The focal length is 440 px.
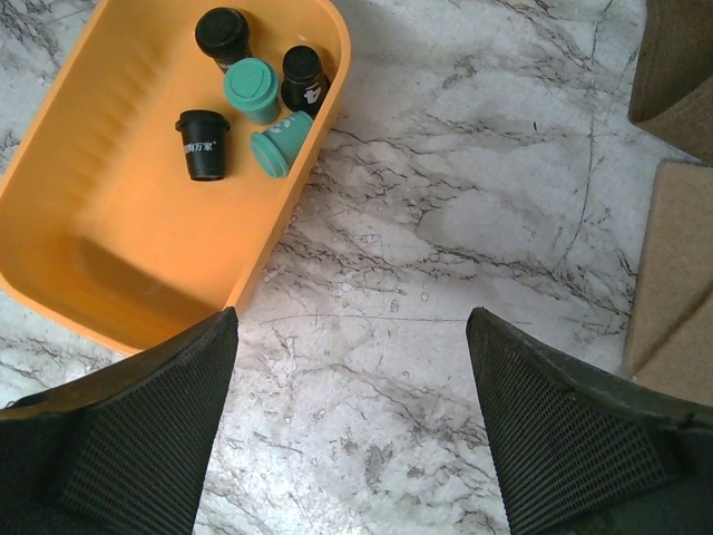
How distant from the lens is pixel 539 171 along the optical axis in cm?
31.1

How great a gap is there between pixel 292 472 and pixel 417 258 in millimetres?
170

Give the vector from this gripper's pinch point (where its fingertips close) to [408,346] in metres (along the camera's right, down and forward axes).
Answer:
(0.040, 0.034, 0.153)

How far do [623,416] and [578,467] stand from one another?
0.017 metres

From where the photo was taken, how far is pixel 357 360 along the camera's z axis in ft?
0.991

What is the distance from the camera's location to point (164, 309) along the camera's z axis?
1.009ft

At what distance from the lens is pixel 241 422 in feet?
0.987

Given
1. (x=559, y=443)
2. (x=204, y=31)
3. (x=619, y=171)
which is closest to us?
(x=559, y=443)

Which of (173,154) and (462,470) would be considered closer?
(462,470)

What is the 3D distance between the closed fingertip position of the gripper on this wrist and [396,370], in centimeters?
16.3

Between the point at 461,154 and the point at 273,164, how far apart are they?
0.134 meters

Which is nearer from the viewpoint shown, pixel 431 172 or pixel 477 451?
pixel 477 451

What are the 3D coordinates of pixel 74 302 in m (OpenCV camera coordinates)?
(-0.177, 0.020, 0.270)

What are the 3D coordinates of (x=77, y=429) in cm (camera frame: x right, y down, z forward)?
(-4.3, 2.4, 6.6)

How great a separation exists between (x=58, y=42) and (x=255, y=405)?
32.0 cm

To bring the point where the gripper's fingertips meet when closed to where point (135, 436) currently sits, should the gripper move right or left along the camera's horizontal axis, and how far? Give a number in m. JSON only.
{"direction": "left", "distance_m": 0.037}

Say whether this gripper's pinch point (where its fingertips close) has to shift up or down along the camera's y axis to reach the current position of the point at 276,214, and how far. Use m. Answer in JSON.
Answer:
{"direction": "up", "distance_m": 0.049}

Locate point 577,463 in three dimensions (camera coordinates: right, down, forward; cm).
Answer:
(3.7, 3.3, 7.4)

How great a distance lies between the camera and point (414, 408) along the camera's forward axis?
29.7cm

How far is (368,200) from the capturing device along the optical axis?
1.032ft

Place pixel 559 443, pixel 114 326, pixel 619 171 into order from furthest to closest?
pixel 619 171, pixel 114 326, pixel 559 443

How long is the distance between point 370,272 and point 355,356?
5.9cm

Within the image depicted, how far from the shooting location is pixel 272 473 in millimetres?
296

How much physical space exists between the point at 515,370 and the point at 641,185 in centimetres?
27.4

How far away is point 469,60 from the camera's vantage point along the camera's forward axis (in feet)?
1.061

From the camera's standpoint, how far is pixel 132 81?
1.015 ft

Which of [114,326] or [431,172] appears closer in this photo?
[114,326]
